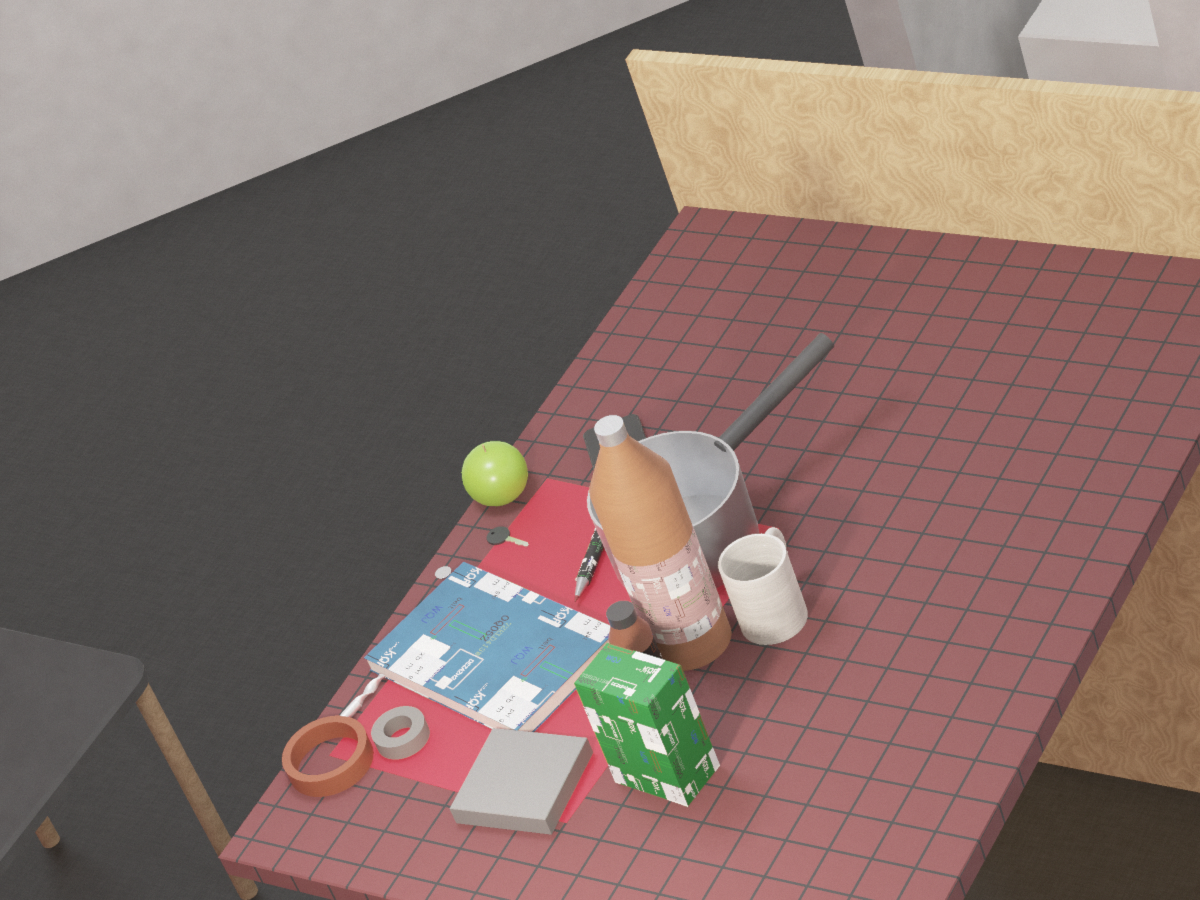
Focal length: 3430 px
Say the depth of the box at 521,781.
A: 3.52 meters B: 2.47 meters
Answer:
A
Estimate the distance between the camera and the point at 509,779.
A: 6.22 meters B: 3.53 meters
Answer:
B
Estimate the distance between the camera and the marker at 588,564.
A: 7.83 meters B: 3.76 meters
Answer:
B
